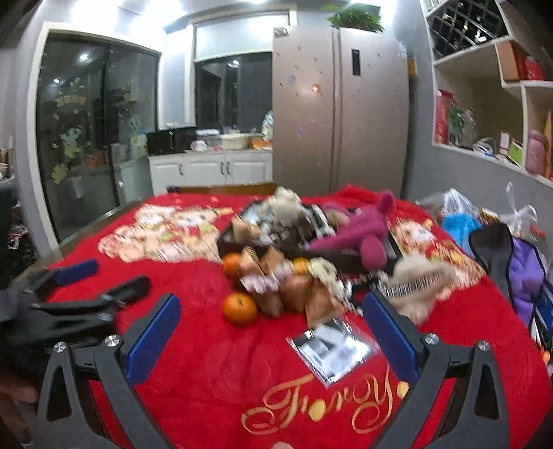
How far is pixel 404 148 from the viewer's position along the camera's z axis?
120.0cm

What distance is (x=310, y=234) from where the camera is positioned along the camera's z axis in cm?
40.1

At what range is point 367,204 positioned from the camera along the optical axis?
628 mm

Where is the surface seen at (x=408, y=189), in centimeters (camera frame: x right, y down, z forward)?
(90.0, -24.4, 129.0)

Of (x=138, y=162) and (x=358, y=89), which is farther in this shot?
(x=138, y=162)

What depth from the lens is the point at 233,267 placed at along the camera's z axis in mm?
317

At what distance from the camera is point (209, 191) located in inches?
33.06

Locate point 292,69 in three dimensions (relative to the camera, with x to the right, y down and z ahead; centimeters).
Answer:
(10.4, -97.3, 112.1)

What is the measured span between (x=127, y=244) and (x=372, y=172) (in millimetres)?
1371

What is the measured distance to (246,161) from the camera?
183.3 centimetres

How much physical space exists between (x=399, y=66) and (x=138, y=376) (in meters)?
1.66

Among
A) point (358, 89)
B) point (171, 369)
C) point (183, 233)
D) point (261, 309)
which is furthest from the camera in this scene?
point (358, 89)

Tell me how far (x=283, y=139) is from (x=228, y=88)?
1288 millimetres

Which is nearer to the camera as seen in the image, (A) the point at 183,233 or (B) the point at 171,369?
(B) the point at 171,369

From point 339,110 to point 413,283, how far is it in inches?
49.13

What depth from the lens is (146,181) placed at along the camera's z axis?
2.15m

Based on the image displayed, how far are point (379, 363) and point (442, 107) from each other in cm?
127.1

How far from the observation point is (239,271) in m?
0.29

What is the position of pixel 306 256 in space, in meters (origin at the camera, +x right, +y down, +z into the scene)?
(0.046, 0.049, 0.332)

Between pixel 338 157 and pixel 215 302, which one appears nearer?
pixel 215 302

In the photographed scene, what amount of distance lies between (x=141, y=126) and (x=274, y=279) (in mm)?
2511

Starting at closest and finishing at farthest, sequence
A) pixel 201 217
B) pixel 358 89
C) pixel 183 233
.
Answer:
1. pixel 183 233
2. pixel 201 217
3. pixel 358 89

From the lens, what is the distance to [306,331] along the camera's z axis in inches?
9.15
